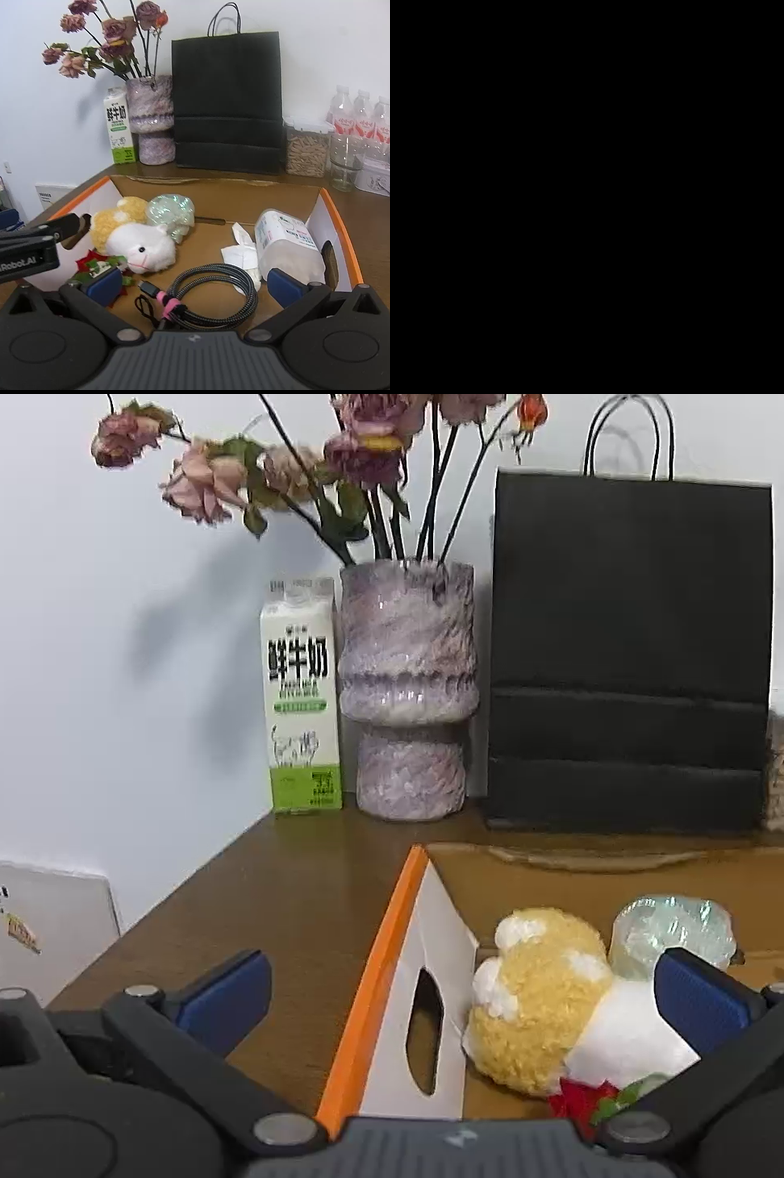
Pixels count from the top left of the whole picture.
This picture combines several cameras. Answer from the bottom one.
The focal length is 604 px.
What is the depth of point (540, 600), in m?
0.499
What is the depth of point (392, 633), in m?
0.507
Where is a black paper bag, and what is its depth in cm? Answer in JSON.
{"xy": [631, 652], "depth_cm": 50.0}
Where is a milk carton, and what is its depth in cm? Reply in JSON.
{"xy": [300, 702], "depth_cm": 56.6}
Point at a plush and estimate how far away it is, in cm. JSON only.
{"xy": [550, 1016], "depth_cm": 21.4}
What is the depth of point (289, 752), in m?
0.578
